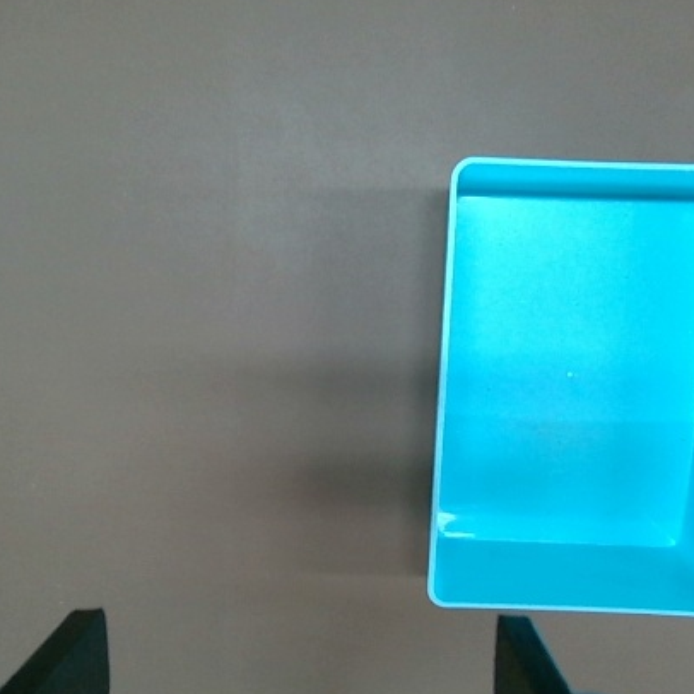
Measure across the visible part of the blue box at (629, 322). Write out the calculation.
Actual size ≈ 32.2 cm
Opposite edges: (613, 610), (638, 165)
Size in pixels = √((638 − 613)² + (610 − 165)²) = 446 px
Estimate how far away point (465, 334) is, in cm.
55.4
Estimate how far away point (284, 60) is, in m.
0.514
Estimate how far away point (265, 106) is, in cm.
52.1
